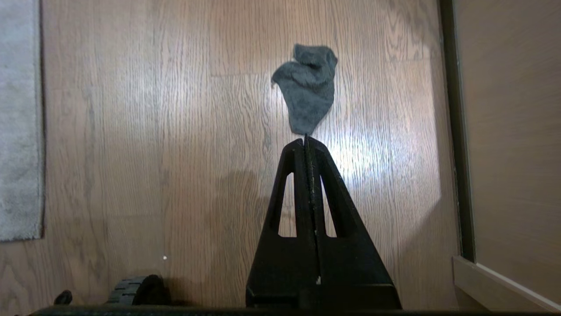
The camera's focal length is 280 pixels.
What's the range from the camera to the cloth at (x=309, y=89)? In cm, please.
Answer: 57.6
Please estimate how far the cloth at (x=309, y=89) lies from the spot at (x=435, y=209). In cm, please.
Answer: 36.1
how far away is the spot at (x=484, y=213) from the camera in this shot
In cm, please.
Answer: 48.6
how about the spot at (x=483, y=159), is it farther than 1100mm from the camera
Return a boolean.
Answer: False
